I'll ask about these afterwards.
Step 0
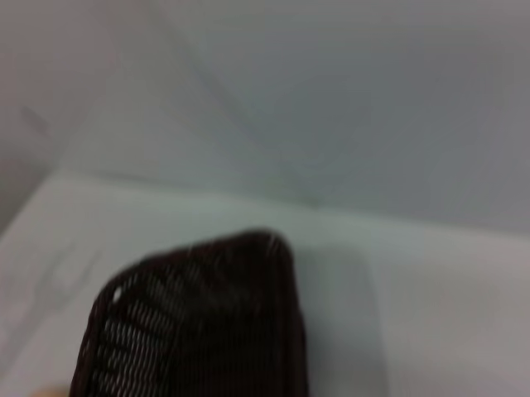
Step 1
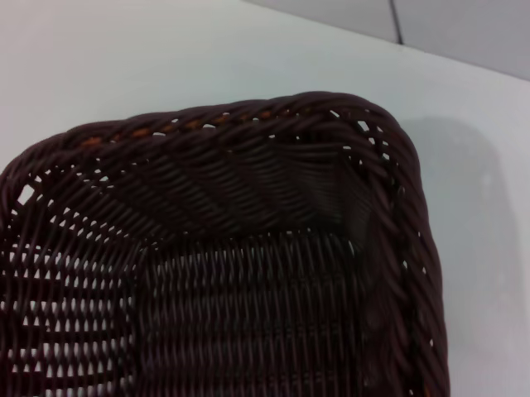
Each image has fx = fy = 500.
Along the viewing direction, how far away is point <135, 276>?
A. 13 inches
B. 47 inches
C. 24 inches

A. 13 inches

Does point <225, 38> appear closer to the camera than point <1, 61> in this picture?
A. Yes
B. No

A. Yes

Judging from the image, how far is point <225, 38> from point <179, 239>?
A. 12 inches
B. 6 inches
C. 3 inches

B. 6 inches

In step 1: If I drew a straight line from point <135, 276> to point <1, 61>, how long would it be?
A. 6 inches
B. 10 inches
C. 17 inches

B. 10 inches

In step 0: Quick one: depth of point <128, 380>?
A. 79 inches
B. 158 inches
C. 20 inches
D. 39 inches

C. 20 inches

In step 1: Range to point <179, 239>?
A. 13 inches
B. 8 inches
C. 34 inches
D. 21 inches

A. 13 inches

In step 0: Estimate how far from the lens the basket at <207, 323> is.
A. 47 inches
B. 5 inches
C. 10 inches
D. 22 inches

D. 22 inches

